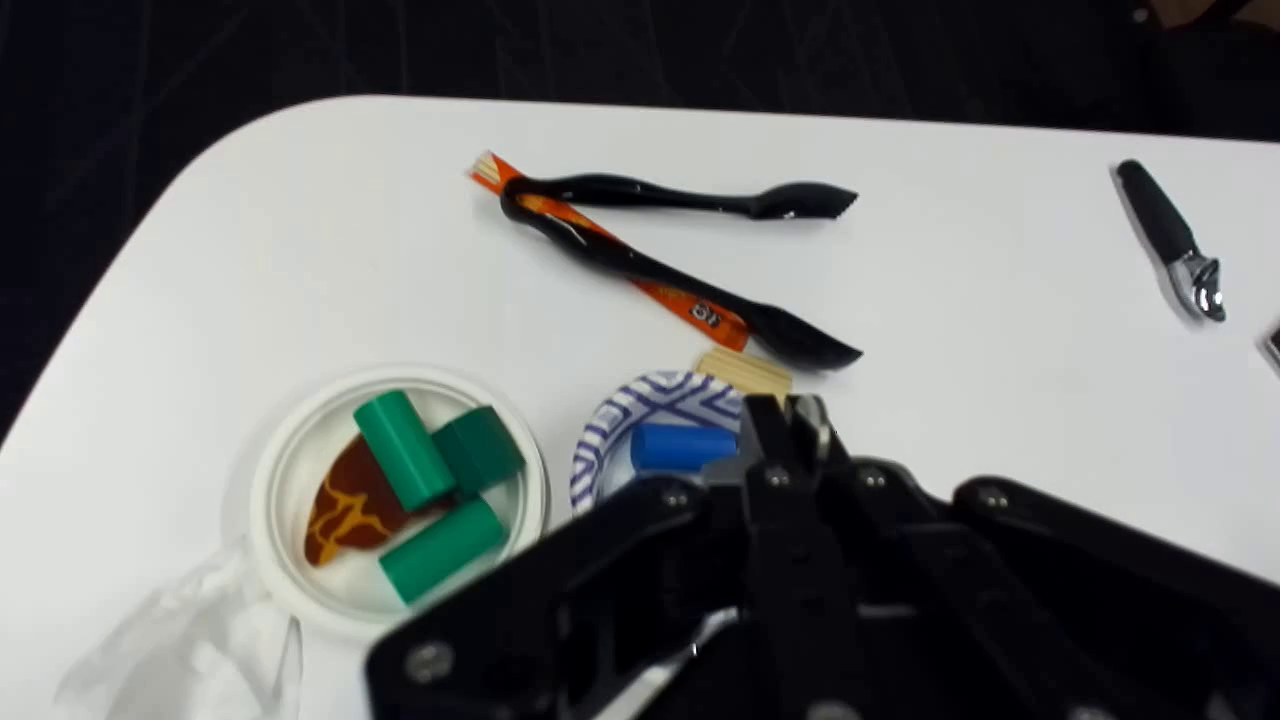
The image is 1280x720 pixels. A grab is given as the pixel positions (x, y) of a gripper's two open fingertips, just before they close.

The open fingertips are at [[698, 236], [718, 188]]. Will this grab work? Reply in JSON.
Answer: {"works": true}

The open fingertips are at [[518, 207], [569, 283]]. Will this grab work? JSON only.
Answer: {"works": false, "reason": "finger_hits_object"}

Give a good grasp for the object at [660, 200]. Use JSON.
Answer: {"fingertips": [[680, 237], [690, 182]]}

